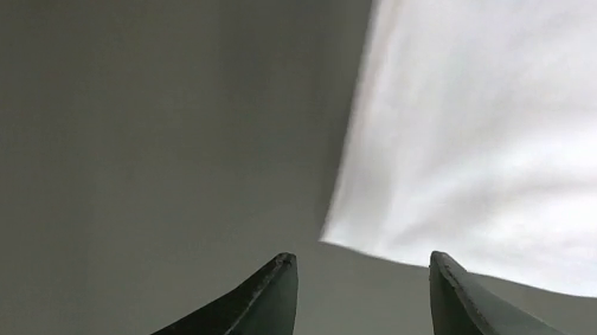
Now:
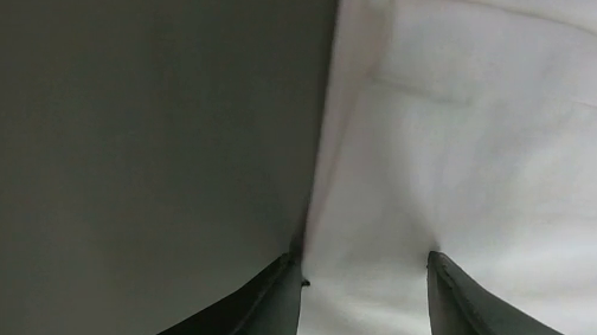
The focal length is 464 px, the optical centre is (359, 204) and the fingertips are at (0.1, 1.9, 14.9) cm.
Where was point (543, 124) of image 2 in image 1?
[549, 19]
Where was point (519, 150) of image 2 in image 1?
[528, 47]
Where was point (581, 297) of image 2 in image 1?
[586, 193]
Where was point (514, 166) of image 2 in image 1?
[524, 61]
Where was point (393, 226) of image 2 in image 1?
[428, 113]
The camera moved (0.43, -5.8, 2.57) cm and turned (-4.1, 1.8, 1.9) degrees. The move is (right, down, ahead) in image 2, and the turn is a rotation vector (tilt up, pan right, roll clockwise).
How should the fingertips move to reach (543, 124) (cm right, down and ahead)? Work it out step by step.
In image 1: (549, 19)
Lens distortion: small
Corrected for the turn = (549, 19) rotated by (4.1, -1.8, -1.9) degrees = (531, -24)
Parallax in y = -24 - 124 = -148 px
Pixels from centre = -24 - 204 = -228 px
Depth = (focal length * move down - pixels from centre * move ahead) / parallax = (464 * (-5.8) - (-228) * 2.57) / (-148) = (-2691.2 - (-585.96)) / (-148) = -2105.24 / (-148) = 14.2 cm
Right of the camera = (x - centre x) * depth / focal length = (543 - 359) * 14.2 / 464 = 5.6 cm
Down from the camera = (y - centre y) * depth / focal length = (124 - 204) * 14.2 / 464 = -2.4 cm
From the fingertips = (right, down, depth) - fingertips = (5.6, -2.4, 14.2) - (0.1, 1.9, 14.9) = (5.5, -4.3, -0.7) cm
If I closed now, would that point be between the fingertips? no
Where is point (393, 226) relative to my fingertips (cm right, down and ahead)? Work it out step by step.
In image 1: (428, 113)
Lens distortion: small
Corrected for the turn = (428, 113) rotated by (4.1, -1.8, -1.9) degrees = (411, 76)
Parallax in y = 76 - 226 = -150 px
Pixels from centre = 76 - 204 = -128 px
Depth = (focal length * move down - pixels from centre * move ahead) / parallax = (464 * (-5.8) - (-128) * 2.57) / (-150) = (-2691.2 - (-328.96)) / (-150) = -2362.24 / (-150) = 15.7 cm
Right of the camera = (x - centre x) * depth / focal length = (393 - 359) * 15.7 / 464 = 1.2 cm
Down from the camera = (y - centre y) * depth / focal length = (226 - 204) * 15.7 / 464 = 0.7 cm
From the fingertips = (right, down, depth) - fingertips = (1.2, 0.7, 15.7) - (0.1, 1.9, 14.9) = (1.1, -1.2, 0.8) cm
If I closed now, would that point be between the fingertips? maybe
